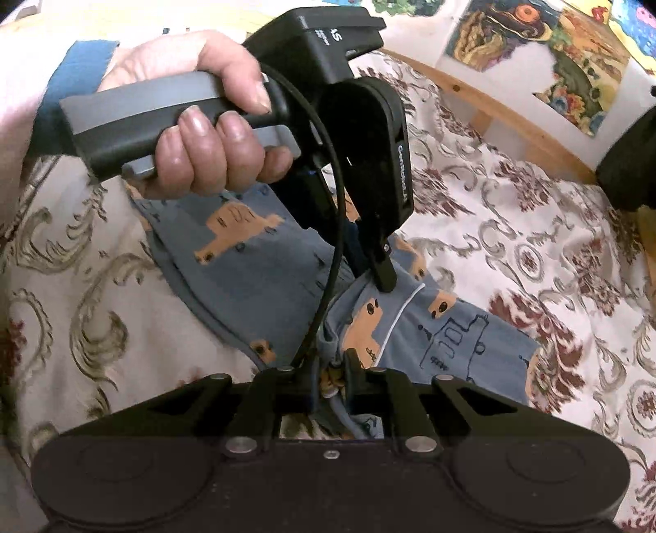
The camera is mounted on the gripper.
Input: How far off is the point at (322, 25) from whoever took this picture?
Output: The distance between the camera and the point at (322, 25) comes out to 11.6 cm.
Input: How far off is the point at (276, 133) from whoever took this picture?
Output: The distance between the camera and the point at (276, 133) comes out to 14.7 cm.
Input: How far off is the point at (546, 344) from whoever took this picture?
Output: The distance between the camera and the point at (546, 344) comes out to 27.4 cm.
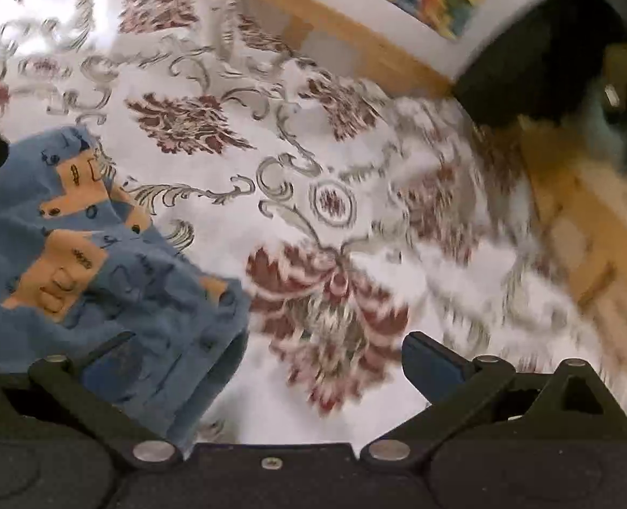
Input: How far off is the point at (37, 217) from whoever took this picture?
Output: The distance between the camera and the point at (37, 217) comes out to 20.0 cm.
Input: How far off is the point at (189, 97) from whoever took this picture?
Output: The distance between the camera and the point at (189, 97) comes out to 52.5 cm.
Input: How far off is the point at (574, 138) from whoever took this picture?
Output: The distance between the camera and the point at (574, 138) comes out to 63.4 cm.
